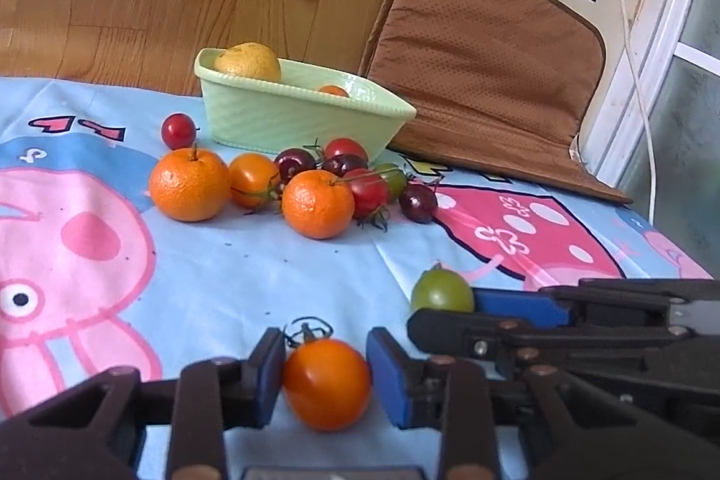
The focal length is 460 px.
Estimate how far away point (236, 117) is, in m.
0.32
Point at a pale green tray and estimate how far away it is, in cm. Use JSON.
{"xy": [250, 113], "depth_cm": 31.5}
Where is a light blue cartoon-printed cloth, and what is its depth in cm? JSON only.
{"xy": [1, 256], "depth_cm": 16.5}
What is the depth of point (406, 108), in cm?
36.8
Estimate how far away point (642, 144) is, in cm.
60.4
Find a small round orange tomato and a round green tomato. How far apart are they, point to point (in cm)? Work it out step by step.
Small round orange tomato: at (326, 378), depth ≈ 13.8 cm
Round green tomato: at (440, 287), depth ≈ 19.6 cm
Difference across the image ≈ 5.3 cm
Depth difference = 19.6 − 13.8 = 5.8 cm
Straight-line distance = √(difference across the image² + depth difference²) = √(5.3² + 5.8²) = 7.9 cm
